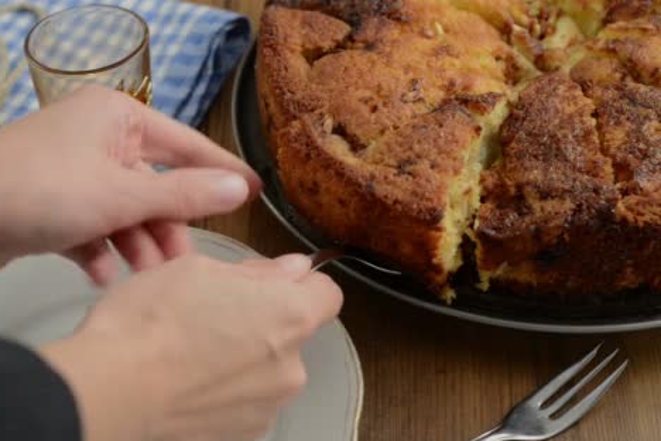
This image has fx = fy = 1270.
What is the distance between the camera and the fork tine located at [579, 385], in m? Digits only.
0.502
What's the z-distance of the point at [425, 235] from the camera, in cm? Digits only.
49.8
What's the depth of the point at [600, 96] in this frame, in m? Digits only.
0.538
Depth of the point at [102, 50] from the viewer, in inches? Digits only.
24.5
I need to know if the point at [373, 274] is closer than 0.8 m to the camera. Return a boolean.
true
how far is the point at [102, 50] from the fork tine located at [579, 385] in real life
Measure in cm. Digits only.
27.9
